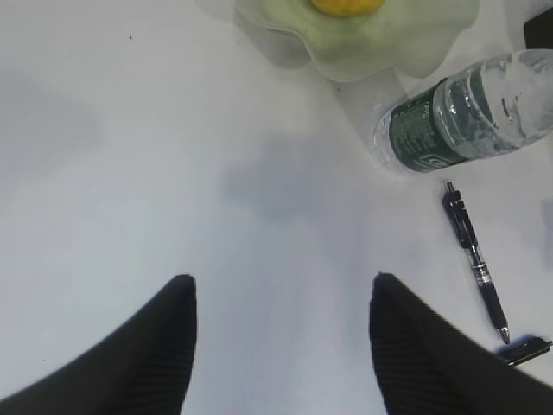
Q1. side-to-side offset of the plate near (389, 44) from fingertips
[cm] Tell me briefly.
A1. Close to 8.9 centimeters to the right.

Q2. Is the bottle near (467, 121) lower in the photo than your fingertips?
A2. No.

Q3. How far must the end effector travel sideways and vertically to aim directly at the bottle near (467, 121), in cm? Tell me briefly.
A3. 11.3 centimeters to the right and 2.0 centimeters up should do it.

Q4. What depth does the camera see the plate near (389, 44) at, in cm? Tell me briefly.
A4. It's about 35.6 centimeters away.

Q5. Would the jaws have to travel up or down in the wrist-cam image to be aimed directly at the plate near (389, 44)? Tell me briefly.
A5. It's up.

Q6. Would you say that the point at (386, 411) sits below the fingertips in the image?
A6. Yes.

